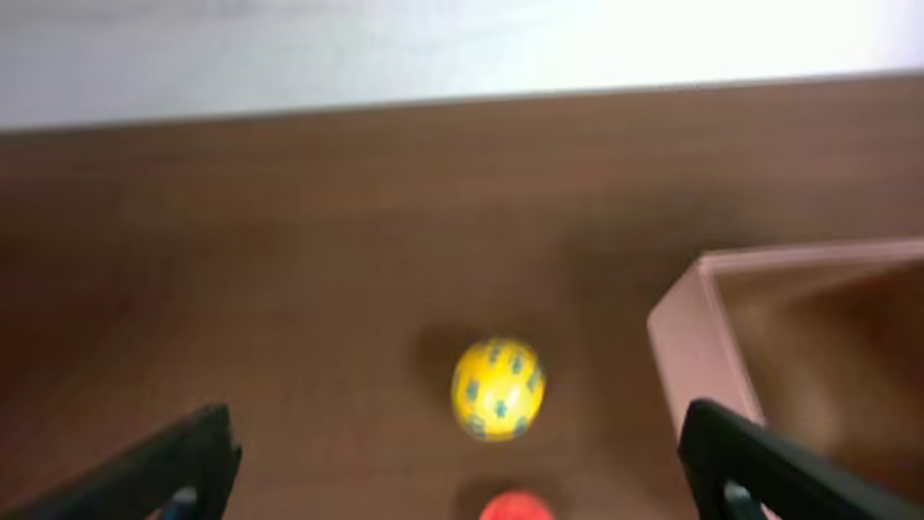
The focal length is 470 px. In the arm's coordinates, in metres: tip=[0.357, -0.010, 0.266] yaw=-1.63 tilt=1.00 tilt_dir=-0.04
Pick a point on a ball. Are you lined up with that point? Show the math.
Ball: pixel (498, 380)
Going straight down, the gripper lands at: (474, 511)
Offset right in the image ≈ 0.018 m
Offset up in the image ≈ 0.076 m
Image right, in the arm's axes = (cos(yaw), sin(yaw)) = (cos(-1.63), sin(-1.63)) = (-0.059, -0.998)
Image up, in the arm's axes = (-sin(yaw), cos(yaw)) = (0.998, -0.059)
Move = offset right × image right + offset up × image up = 0.018 × (-0.059, -0.998) + 0.076 × (0.998, -0.059) = (0.075, -0.022) m
Target = tip + move = (0.357, -0.010) + (0.075, -0.022) = (0.432, -0.032) m
Length of the move = √(0.075² + (-0.022)²) = 0.078 m
Lined up (within 0.02 m)? 0.078 ≥ 0.02, so no
